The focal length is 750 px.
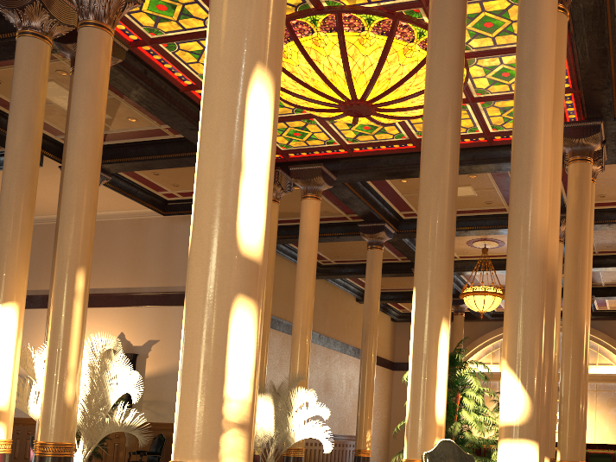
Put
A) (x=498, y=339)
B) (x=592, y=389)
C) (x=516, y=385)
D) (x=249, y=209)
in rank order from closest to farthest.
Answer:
(x=249, y=209) → (x=516, y=385) → (x=592, y=389) → (x=498, y=339)

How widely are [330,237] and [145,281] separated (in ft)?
14.5

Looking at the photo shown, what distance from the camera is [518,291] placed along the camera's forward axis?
6.16 metres

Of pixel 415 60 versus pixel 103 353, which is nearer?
pixel 103 353

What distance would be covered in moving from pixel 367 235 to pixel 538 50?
10.3m

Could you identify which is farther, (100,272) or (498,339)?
(498,339)

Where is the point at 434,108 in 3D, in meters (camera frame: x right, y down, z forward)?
(1.12, -1.08, 6.97)

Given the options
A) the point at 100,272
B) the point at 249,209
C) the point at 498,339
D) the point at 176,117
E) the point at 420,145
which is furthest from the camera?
the point at 498,339

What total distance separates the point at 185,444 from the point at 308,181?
10.8 meters

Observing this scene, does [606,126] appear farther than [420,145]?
No

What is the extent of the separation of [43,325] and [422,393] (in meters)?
14.9

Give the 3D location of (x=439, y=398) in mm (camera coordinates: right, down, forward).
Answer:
(1127, 1413, 6248)

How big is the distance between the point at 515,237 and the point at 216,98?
354 centimetres

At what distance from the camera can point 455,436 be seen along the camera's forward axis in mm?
6533

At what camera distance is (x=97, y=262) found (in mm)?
18992

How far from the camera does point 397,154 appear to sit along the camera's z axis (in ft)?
44.8

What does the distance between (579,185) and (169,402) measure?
10.4m

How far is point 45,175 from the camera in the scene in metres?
17.0

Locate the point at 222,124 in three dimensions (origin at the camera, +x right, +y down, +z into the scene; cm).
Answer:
(-37, -45, 353)

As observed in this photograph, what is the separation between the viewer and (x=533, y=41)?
22.1ft

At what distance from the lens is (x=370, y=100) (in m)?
10.6

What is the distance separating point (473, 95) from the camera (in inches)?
448

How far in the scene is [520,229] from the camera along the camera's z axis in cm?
631
